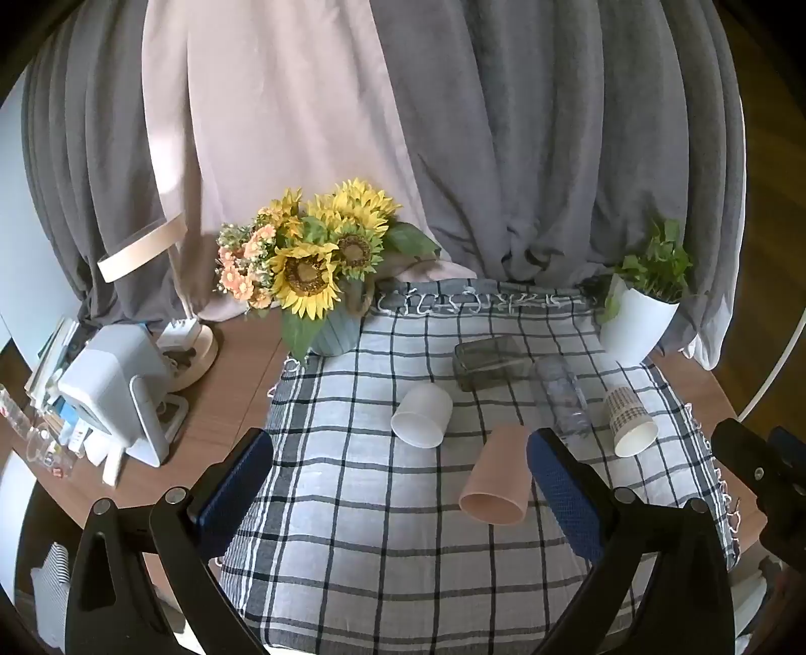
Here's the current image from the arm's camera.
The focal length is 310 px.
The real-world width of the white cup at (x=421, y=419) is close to 6.3 cm.
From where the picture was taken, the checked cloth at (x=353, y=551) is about 28.5 cm away.
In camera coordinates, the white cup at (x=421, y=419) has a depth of 35.5 cm.
